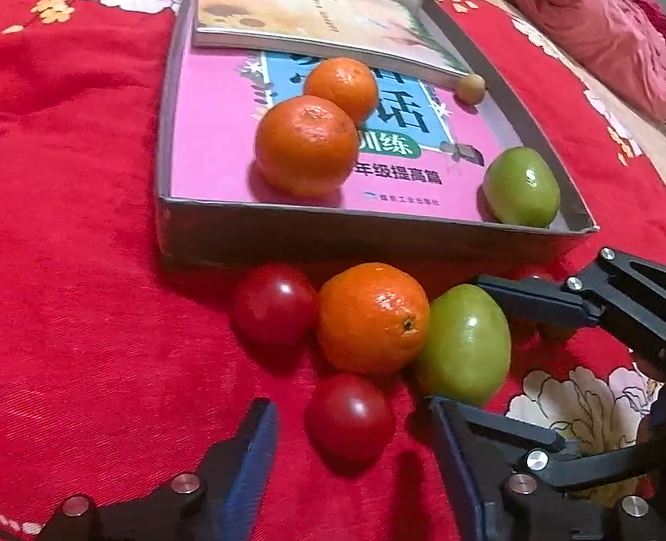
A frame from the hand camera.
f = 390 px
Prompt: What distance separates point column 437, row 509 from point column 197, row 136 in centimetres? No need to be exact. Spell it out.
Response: eighteen centimetres

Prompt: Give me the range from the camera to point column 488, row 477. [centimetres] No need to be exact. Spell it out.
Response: seven centimetres

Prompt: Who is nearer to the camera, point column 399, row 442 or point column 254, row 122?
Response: point column 399, row 442

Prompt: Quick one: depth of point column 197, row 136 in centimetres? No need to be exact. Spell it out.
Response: sixteen centimetres

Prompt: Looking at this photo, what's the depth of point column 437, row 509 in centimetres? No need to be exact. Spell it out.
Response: twelve centimetres

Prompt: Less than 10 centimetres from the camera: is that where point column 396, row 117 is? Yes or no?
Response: no

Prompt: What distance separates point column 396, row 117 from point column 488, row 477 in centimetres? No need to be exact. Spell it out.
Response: twenty centimetres

